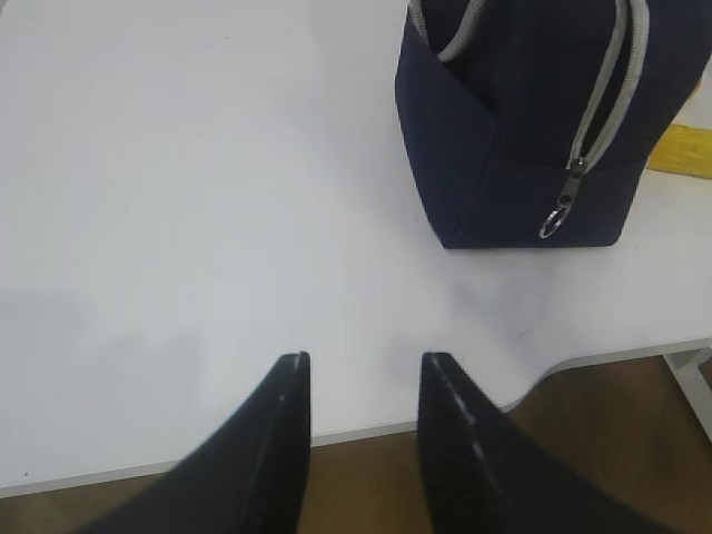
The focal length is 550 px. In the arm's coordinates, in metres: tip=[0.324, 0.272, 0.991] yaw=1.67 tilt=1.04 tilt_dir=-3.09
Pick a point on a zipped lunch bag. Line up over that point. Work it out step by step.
Zipped lunch bag: pixel (523, 122)
Going straight down, the gripper lands: below the picture
Offset right in the picture ≈ 0.098 m
Offset up in the picture ≈ 0.204 m
Picture right, in the arm's axes = (cos(yaw), sin(yaw)) = (cos(1.67), sin(1.67)) = (-0.099, 0.995)
Picture up, in the arm's axes = (-sin(yaw), cos(yaw)) = (-0.995, -0.099)
Move = offset right · picture right + offset up · picture up = 0.098 · (-0.099, 0.995) + 0.204 · (-0.995, -0.099) = (-0.213, 0.077) m
Goal = tip + move = (0.324, 0.272) + (-0.213, 0.077) = (0.111, 0.349) m
Length of the move = √((-0.213)² + 0.077²) = 0.226 m
Lined up already (within 0.02 m)? 0.226 ≥ 0.02, so no
